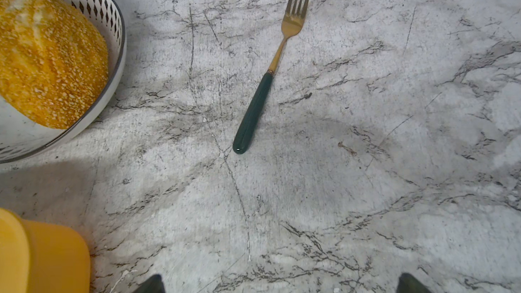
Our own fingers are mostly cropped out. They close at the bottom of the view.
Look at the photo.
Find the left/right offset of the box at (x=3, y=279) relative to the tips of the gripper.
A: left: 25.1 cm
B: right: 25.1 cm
A
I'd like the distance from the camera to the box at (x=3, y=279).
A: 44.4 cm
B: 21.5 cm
B
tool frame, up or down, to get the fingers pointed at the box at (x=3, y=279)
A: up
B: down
B
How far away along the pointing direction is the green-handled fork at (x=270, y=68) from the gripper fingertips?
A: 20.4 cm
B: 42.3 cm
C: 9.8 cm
A
